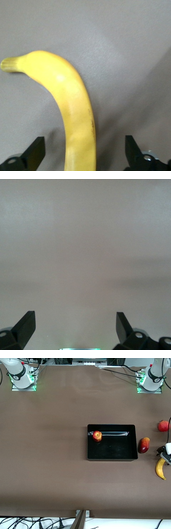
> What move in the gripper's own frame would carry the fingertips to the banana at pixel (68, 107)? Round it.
left by 2 cm / up by 4 cm / back by 2 cm
